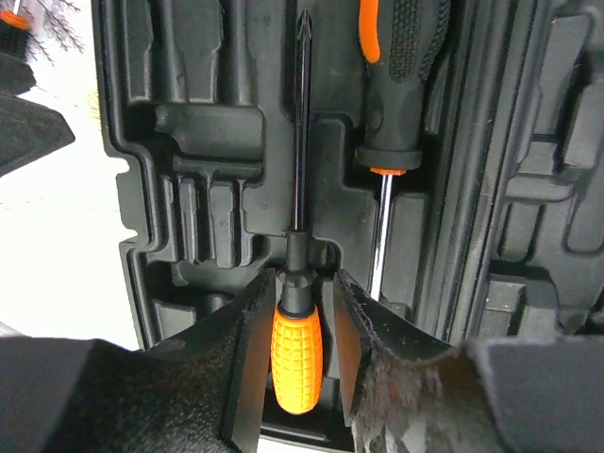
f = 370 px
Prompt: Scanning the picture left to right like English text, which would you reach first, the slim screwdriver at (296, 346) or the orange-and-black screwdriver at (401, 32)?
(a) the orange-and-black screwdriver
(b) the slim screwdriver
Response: b

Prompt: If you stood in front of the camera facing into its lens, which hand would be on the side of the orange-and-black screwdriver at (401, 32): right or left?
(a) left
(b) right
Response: a

